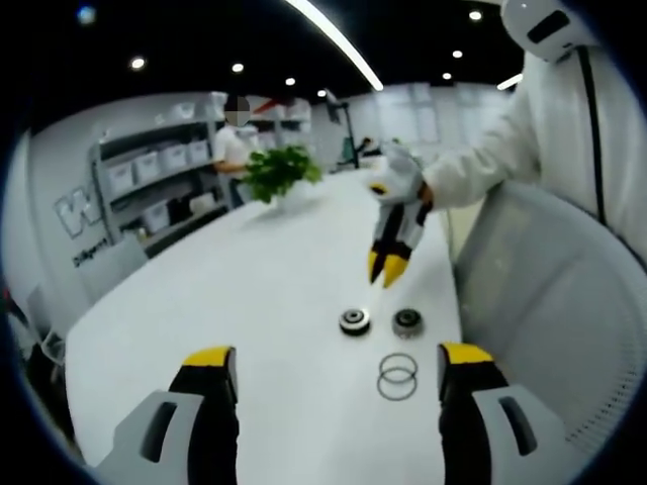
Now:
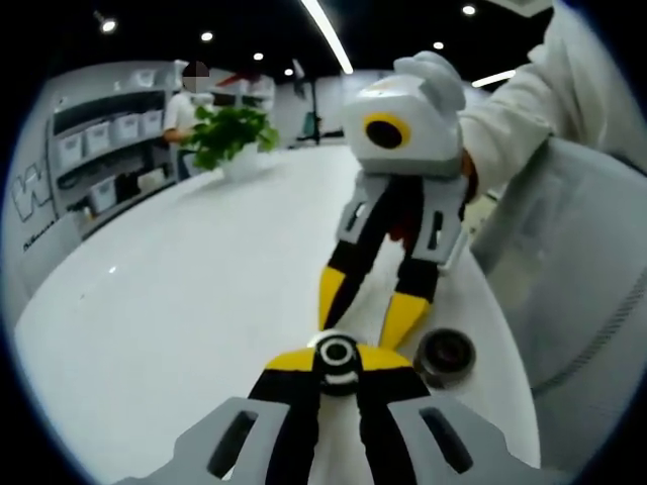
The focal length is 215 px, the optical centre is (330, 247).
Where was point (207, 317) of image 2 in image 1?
[288, 305]
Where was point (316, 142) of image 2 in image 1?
[356, 166]
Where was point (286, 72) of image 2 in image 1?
[319, 93]
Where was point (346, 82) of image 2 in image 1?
[378, 99]
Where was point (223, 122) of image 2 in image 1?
[275, 166]
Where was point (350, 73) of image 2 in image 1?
[381, 89]
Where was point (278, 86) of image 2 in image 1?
[313, 107]
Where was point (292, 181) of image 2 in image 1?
[336, 212]
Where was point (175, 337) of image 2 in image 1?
[268, 316]
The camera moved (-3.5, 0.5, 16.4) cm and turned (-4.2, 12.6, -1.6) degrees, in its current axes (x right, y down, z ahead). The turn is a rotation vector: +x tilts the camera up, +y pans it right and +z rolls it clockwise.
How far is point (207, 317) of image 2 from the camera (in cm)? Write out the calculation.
Match in image 1: (288, 305)
Lens distortion: too large to triangulate
Depth ≈ 16.9 cm
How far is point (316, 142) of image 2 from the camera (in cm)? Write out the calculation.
Match in image 1: (356, 166)
Lens distortion: too large to triangulate
Depth ≈ 192.8 cm
